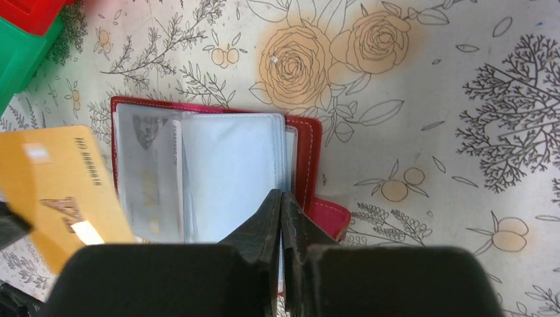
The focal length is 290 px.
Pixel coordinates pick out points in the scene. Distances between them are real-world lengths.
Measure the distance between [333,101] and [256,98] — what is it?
0.043 m

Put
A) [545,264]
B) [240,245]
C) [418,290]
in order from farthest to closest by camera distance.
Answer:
[545,264], [240,245], [418,290]

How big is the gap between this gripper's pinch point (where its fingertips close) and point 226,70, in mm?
78

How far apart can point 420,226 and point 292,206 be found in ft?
0.203

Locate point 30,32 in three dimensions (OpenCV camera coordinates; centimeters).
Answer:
(-16.3, -8.4, 18.3)

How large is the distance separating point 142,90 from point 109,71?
0.037m

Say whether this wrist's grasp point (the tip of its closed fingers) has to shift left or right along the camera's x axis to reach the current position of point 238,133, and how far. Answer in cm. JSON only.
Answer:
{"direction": "left", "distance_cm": 2.3}

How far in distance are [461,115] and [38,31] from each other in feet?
0.824

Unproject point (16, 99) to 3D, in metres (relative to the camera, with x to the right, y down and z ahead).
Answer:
(-0.261, -0.061, 0.277)

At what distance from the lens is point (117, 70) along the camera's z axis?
0.669ft

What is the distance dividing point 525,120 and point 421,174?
0.136 ft

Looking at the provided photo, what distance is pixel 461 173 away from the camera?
4.68 inches

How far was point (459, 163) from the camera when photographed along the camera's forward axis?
118 mm

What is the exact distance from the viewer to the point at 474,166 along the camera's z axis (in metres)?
0.116

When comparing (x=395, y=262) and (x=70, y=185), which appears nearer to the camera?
(x=395, y=262)

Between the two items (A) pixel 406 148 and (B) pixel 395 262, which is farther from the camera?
(A) pixel 406 148

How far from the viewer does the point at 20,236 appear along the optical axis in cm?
14.3

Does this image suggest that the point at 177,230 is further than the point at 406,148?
Yes

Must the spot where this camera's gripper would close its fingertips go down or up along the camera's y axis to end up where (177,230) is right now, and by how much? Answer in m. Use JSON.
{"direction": "down", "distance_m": 0.027}

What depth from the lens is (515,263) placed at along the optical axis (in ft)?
0.379

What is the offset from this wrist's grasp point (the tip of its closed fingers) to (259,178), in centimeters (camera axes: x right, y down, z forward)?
(-1.2, -0.9, 0.6)

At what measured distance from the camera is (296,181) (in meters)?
0.148

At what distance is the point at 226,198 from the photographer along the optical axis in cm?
16.6

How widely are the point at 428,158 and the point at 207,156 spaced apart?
0.115 metres

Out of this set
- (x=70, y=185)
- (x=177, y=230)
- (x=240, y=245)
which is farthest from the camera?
(x=177, y=230)

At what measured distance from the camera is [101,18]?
0.664ft

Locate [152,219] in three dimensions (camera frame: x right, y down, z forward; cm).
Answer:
(-9.0, 4.0, 19.5)
